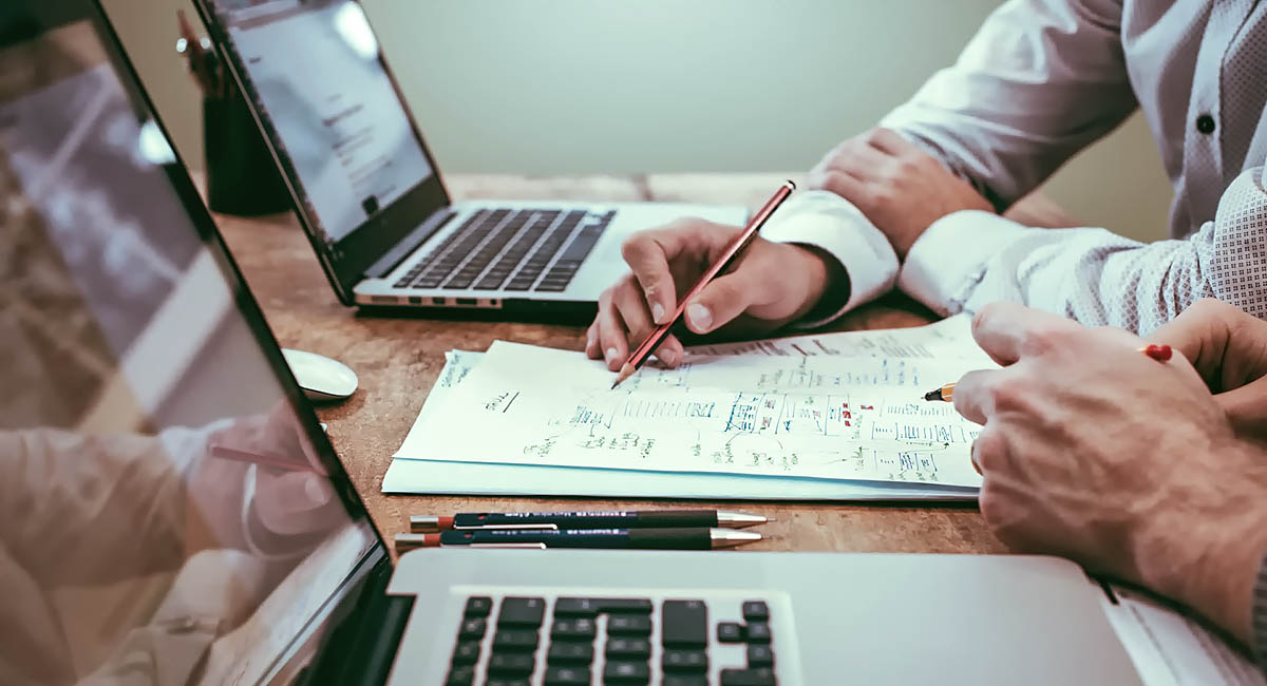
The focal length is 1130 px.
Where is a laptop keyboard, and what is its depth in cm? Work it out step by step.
Location: (509, 251)
Edge pixels: (395, 284), (610, 221)
Apparent size = sqrt((610 - 395)^2 + (284 - 221)^2) = 224 px
Physical size: about 14.0 cm
Depth = focal length * physical size / apparent size = 1130 * 14.0 / 224 = 70.6 cm
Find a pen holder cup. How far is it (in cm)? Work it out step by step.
Location: (240, 160)
Edge pixels: (214, 96), (258, 215)
Apparent size = sqrt((258 - 214)^2 + (215 - 96)^2) = 127 px
Physical size: about 9.0 cm
Depth = focal length * physical size / apparent size = 1130 * 9.0 / 127 = 80.1 cm
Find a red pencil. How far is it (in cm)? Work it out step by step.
Location: (703, 280)
Edge pixels: (612, 386), (792, 184)
Apparent size = sqrt((792 - 612)^2 + (386 - 184)^2) = 271 px
Physical size: about 14.0 cm
Depth = focal length * physical size / apparent size = 1130 * 14.0 / 271 = 58.4 cm
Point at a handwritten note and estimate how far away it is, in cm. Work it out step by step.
Location: (707, 418)
Edge pixels: (429, 407), (976, 427)
Apparent size = sqrt((976 - 429)^2 + (427 - 407)^2) = 547 px
Physical size: about 24.7 cm
Depth = focal length * physical size / apparent size = 1130 * 24.7 / 547 = 51.0 cm
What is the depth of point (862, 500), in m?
0.464
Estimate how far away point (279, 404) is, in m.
0.402
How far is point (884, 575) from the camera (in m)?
0.405
